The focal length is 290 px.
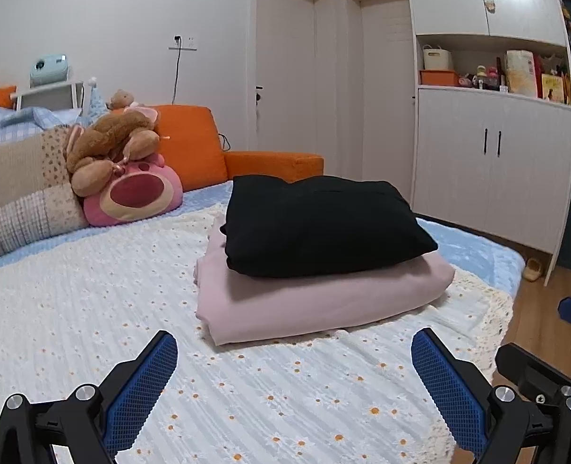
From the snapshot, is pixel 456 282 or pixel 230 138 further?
pixel 230 138

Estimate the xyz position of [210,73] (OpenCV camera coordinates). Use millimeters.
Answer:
(-424, -898, 1427)

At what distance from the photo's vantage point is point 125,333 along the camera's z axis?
0.29 metres

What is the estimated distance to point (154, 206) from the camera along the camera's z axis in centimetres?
86.0

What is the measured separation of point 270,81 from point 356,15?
1.09 meters

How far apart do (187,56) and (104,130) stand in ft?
2.65

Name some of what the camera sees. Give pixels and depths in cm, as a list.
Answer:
- folded black garment (321, 228): 27.9 cm
- folded pink garment (317, 304): 27.9 cm
- orange headboard (189, 143): 110.3 cm
- daisy-print bedspread (52, 351): 24.6 cm

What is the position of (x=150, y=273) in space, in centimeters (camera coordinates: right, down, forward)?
(-21.5, 6.3, 42.6)

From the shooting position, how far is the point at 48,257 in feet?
1.71

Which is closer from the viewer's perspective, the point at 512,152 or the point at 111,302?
the point at 111,302

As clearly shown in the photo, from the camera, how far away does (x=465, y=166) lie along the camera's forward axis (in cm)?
136.6

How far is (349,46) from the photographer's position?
6.517 ft

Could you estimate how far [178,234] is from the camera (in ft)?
1.93

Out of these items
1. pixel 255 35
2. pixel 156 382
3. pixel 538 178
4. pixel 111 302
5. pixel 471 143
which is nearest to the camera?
pixel 156 382

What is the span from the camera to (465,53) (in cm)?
129.9

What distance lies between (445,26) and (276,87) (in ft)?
4.01

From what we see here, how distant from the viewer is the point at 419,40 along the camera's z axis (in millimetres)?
1341

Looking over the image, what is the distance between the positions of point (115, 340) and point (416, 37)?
6.340 feet
